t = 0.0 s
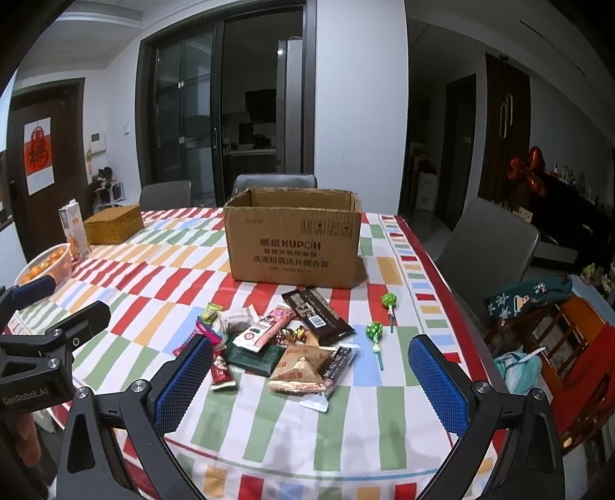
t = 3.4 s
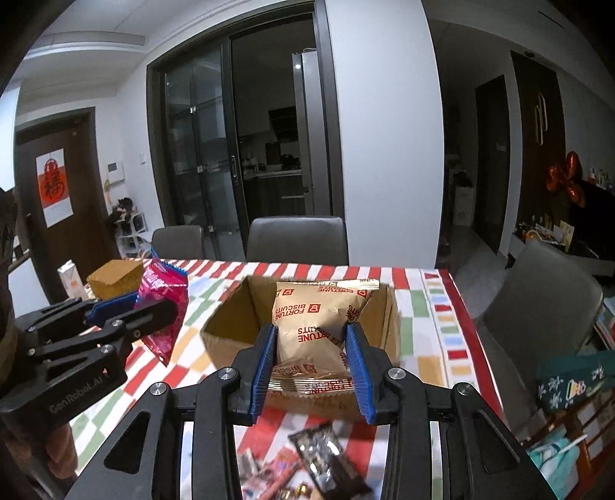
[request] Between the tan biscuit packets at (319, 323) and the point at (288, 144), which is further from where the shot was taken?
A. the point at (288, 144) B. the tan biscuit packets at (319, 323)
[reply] A
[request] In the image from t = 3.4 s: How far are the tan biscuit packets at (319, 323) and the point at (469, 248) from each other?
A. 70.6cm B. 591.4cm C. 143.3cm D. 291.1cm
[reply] D
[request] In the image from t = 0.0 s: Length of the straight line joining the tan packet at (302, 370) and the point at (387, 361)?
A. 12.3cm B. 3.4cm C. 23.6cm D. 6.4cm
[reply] A
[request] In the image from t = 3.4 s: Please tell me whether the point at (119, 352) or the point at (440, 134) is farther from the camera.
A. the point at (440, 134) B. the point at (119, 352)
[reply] A
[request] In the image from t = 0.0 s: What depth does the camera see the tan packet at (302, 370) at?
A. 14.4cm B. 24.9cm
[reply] B
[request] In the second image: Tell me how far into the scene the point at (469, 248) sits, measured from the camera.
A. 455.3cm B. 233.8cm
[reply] B
